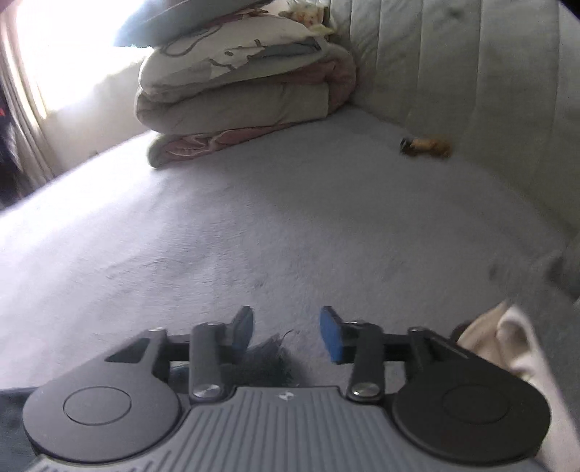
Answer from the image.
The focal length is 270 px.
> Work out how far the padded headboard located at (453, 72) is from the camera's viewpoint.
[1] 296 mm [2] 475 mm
1
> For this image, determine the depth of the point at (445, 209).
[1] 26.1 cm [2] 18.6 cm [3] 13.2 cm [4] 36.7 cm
1
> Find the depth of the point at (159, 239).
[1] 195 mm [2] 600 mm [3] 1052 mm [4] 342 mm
4
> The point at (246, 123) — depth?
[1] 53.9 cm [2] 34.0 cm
1
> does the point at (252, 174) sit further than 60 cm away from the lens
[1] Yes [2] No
2
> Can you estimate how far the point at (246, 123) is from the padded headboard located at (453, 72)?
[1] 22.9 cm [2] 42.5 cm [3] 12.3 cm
2
